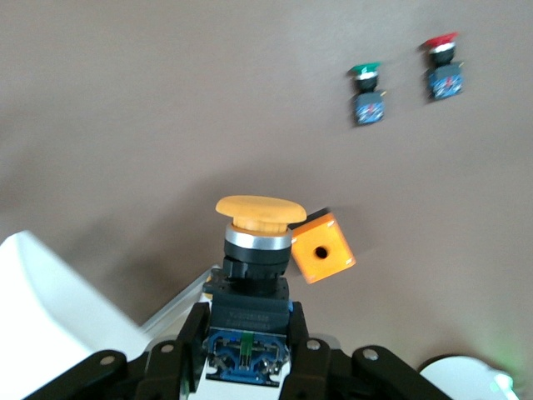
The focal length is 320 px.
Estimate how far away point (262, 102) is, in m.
0.471
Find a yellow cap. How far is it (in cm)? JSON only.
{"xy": [261, 214], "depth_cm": 13.8}
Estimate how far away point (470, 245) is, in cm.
51.7
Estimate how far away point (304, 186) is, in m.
0.503
